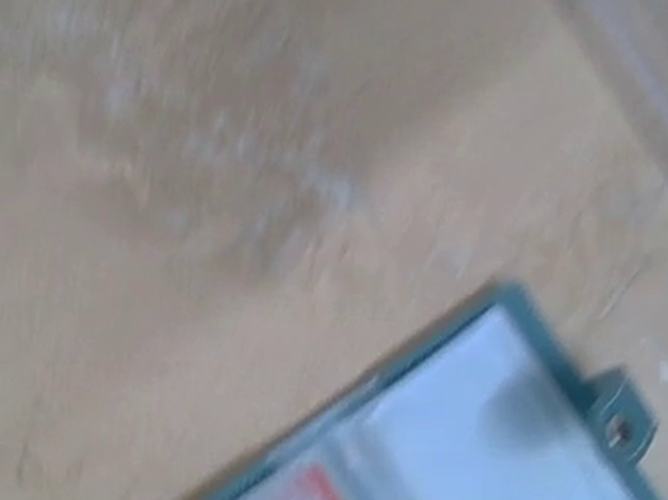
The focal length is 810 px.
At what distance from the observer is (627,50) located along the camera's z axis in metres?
0.306

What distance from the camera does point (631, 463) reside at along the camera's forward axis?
26.9cm

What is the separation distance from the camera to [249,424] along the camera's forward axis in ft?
0.790

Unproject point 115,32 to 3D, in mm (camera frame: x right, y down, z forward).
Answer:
(-68, -67, 249)

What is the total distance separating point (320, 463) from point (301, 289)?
2.10 inches

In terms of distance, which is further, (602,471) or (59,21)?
(602,471)

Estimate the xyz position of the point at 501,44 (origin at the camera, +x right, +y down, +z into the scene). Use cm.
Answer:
(5.7, -7.1, 29.0)

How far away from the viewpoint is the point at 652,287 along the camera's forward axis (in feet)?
0.959

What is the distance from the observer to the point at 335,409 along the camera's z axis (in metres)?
0.248

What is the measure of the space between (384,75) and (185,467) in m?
0.142

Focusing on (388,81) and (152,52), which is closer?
(152,52)

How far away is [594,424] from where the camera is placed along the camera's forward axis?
0.876 feet

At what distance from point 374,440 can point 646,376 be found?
0.104 meters

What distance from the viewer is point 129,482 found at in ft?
0.745

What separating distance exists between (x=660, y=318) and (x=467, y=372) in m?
0.080

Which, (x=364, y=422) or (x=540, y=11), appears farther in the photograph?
(x=540, y=11)

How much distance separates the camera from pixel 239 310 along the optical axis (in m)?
0.246
